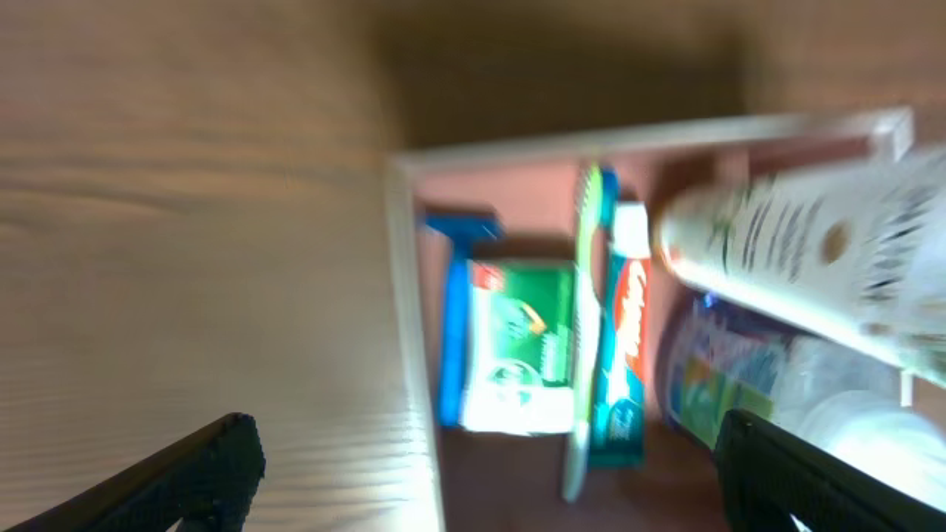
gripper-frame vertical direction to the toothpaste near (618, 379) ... down
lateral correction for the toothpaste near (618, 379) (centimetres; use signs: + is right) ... 8.0
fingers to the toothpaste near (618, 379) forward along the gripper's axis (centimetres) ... 14.2
